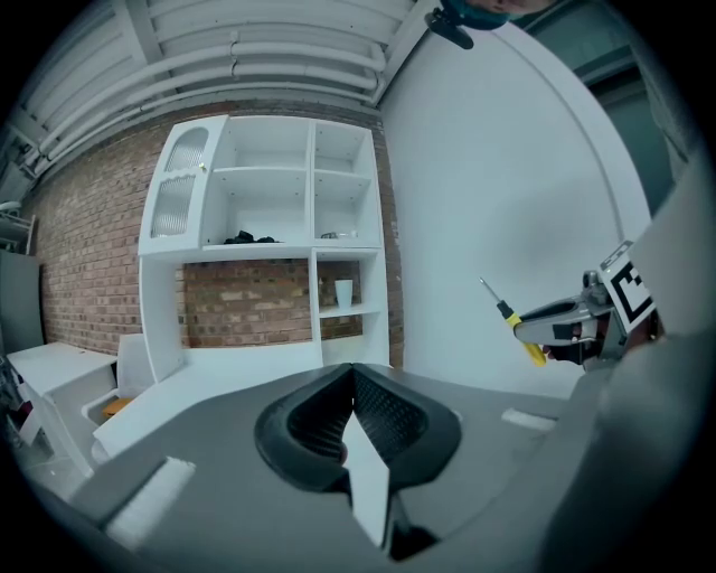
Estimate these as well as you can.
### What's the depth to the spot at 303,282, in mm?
Somewhere near 900mm.

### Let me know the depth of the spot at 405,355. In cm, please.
Around 112.2cm.

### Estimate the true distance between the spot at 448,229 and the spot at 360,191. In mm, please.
About 479mm, straight-line.

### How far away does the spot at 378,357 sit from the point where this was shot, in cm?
I'd say 74.2cm.

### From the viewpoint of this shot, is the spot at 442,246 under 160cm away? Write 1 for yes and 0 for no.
1

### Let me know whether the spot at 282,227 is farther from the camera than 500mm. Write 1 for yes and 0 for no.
1

